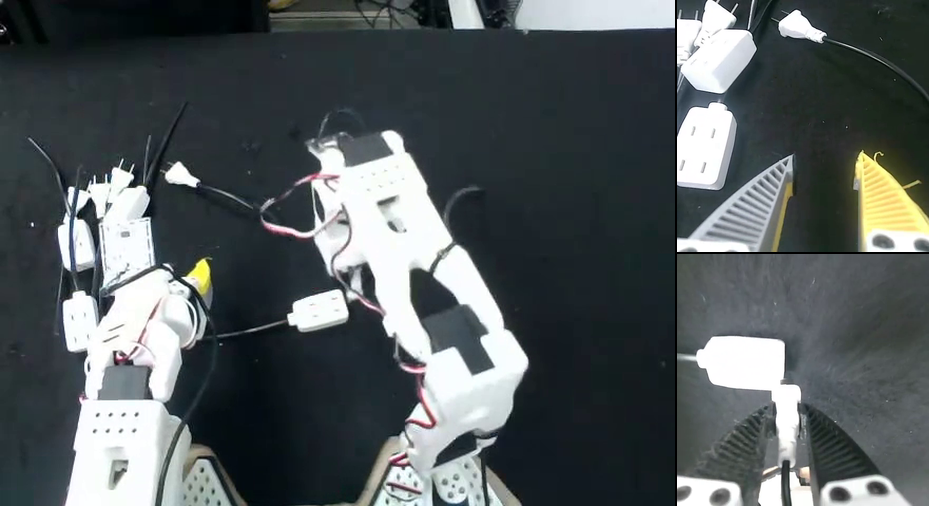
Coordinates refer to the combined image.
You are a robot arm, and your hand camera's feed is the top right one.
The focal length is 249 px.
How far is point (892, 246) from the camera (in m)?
0.080
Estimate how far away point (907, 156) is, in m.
0.186
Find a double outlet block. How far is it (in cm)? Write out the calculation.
Pixel: (702, 146)
Edge pixels: (692, 187), (714, 102)
Apparent size = sqrt((714 - 692)^2 + (187 - 102)^2) = 88 px
Real size: about 5.5 cm
Depth = focal length * real size / apparent size = 249 * 5.5 / 88 = 15.6 cm
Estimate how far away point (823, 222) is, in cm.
16.1
